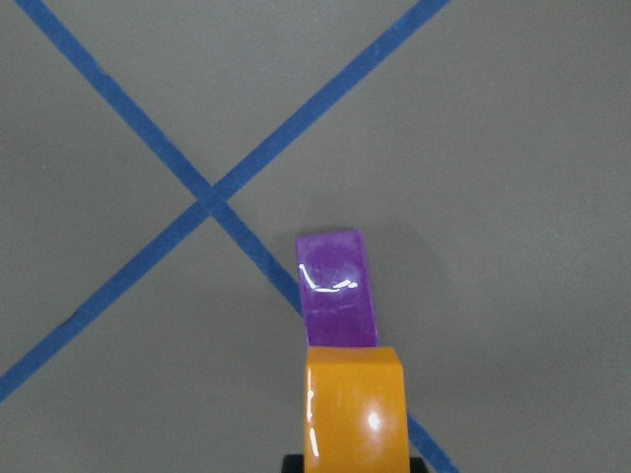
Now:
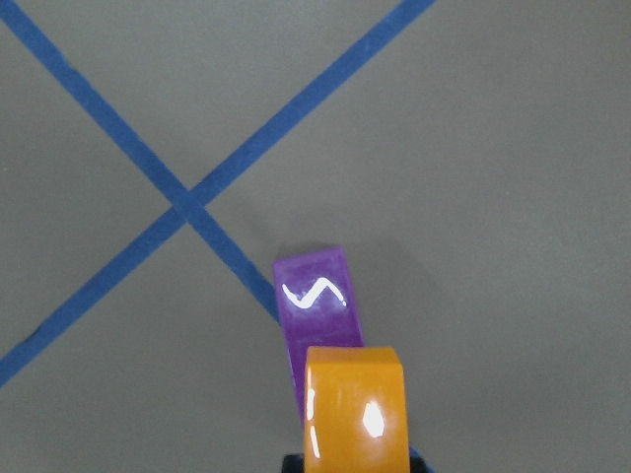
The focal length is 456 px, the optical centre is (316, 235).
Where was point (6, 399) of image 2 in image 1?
[45, 378]
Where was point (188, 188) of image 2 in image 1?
[212, 184]
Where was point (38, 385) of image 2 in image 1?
[75, 365]
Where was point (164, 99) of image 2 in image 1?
[189, 101]
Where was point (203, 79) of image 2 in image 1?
[225, 83]
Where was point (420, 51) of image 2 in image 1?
[426, 56]
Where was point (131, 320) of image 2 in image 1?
[160, 305]
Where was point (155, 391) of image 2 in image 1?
[182, 370]
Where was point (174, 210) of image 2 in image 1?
[198, 204]
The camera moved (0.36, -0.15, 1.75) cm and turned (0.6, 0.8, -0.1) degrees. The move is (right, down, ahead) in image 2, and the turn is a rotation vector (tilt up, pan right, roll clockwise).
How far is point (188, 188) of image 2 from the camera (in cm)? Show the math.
Same point in image 1: (212, 184)
Lens distortion: small
With the camera's turn undone = (212, 184) rotated by (-0.6, -0.8, 0.1) degrees = (205, 188)
Parallax in x = 205 - 188 = 17 px
Pixels from centre = 205 - 316 = -111 px
Depth = (focal length * move right - pixels from centre * move ahead) / parallax = (456 * 0.36 - (-111) * 1.75) / 17 = (164.16 - (-194.25)) / 17 = 358.41 / 17 = 21.1 cm
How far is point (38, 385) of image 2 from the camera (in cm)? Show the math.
Same point in image 1: (75, 365)
Lens distortion: small
With the camera's turn undone = (75, 365) rotated by (-0.6, -0.8, 0.1) degrees = (66, 371)
Parallax in x = 66 - 38 = 28 px
Pixels from centre = 66 - 316 = -250 px
Depth = (focal length * move right - pixels from centre * move ahead) / parallax = (456 * 0.36 - (-250) * 1.75) / 28 = (164.16 - (-437.5)) / 28 = 601.66 / 28 = 21.5 cm
